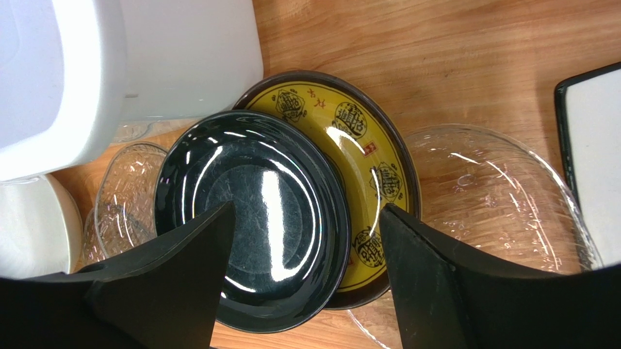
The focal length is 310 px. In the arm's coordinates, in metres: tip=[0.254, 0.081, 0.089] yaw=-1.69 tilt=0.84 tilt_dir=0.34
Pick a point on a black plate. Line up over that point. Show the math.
Black plate: at (242, 159)
Going straight down, the gripper lands at: (327, 197)
Error right in the picture ≈ -0.057 m
Error up in the picture ≈ 0.019 m
Picture right, in the arm's axes = (cos(yaw), sin(yaw)) = (cos(-1.69), sin(-1.69)) = (-0.119, -0.993)
Picture up, in the arm's axes = (-sin(yaw), cos(yaw)) = (0.993, -0.119)
Move = error right × picture right + error up × picture up = -0.057 × (-0.119, -0.993) + 0.019 × (0.993, -0.119) = (0.026, 0.054) m
Target = tip + move = (0.254, 0.081) + (0.026, 0.054) = (0.280, 0.135) m
Length of the move = √(0.026² + 0.054²) = 0.060 m
Already lined up (within 0.02 m)? 0.060 ≥ 0.02, so no
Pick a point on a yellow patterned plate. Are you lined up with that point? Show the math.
Yellow patterned plate: at (307, 97)
Going straight down, the gripper lands at: (327, 197)
Error right in the picture ≈ -0.018 m
Error up in the picture ≈ 0.056 m
Picture right, in the arm's axes = (cos(yaw), sin(yaw)) = (cos(-1.69), sin(-1.69)) = (-0.119, -0.993)
Picture up, in the arm's axes = (-sin(yaw), cos(yaw)) = (0.993, -0.119)
Move = error right × picture right + error up × picture up = -0.018 × (-0.119, -0.993) + 0.056 × (0.993, -0.119) = (0.058, 0.011) m
Target = tip + move = (0.254, 0.081) + (0.058, 0.011) = (0.312, 0.092) m
Length of the move = √(0.058² + 0.011²) = 0.059 m
Lined up (within 0.02 m)? 0.059 ≥ 0.02, so no
